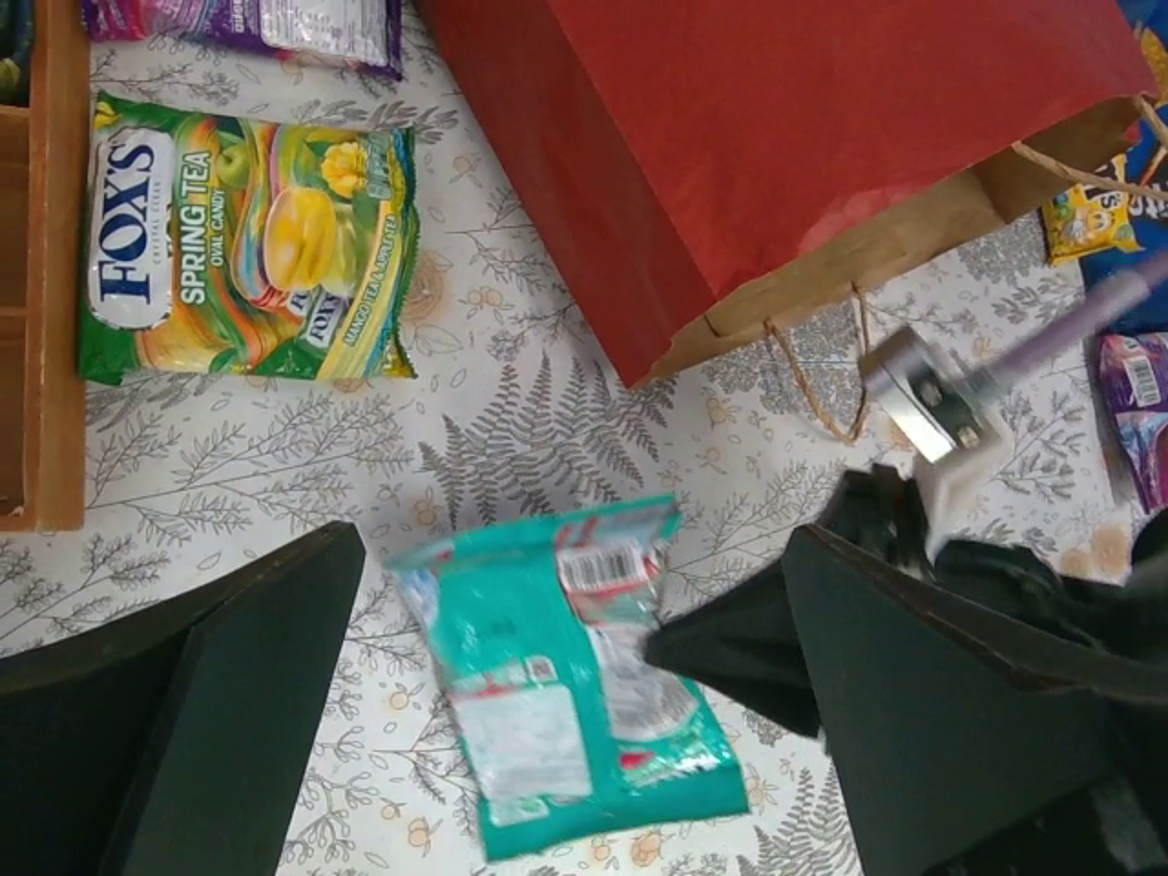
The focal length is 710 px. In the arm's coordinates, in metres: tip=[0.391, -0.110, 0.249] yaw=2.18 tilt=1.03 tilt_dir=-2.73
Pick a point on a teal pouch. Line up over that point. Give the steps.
Teal pouch: pixel (586, 740)
Spot straight below the gripper: (444, 536)
Gap right in the image ≈ 0.073 m
Gap up in the image ≈ -0.098 m
Image right, in the arm's axes = (cos(yaw), sin(yaw)) = (cos(2.18), sin(2.18)) = (-0.572, 0.820)
Image up, in the arm's axes = (-sin(yaw), cos(yaw)) = (-0.820, -0.572)
Move = gap right × image right + gap up × image up = 0.073 × (-0.572, 0.820) + (-0.098) × (-0.820, -0.572) = (0.039, 0.116) m
New position = tip + move = (0.391, -0.110) + (0.039, 0.116) = (0.430, 0.006) m
Length of the move = √(0.039² + 0.116²) = 0.122 m
Lined up to begin with (within 0.02 m)? 0.122 ≥ 0.02, so no
